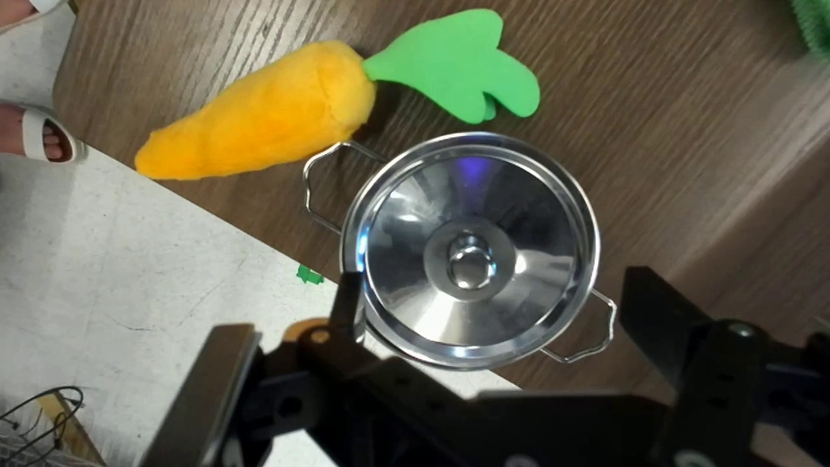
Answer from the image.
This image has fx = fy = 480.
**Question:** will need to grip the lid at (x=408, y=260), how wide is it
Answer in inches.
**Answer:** 4.0 in

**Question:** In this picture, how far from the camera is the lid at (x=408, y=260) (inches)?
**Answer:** 7.6 in

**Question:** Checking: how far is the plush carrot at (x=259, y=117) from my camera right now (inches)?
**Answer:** 6.8 in

